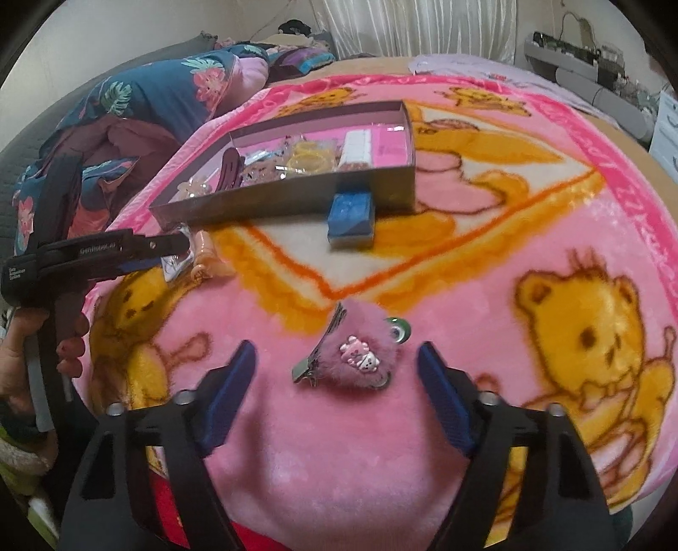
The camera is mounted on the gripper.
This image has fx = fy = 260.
[request] Tell which is farther away: the surface at 419,427 or the surface at 331,257.
[reply] The surface at 331,257 is more distant.
[request] How far off is the surface at 542,290 from whoever took this picture? No need to be exact.
[reply] Depth: 0.13 m.
[request] what is distance of the surface at 315,233 to the camera
No need to be exact.
[reply] Close to 0.20 m.
[request] Depth of the surface at 297,61 from the viewer? No need to be exact.
[reply] Around 0.96 m.
[request] Does the surface at 322,123 or the surface at 322,402 sit farther from the camera?
[reply] My answer is the surface at 322,123.
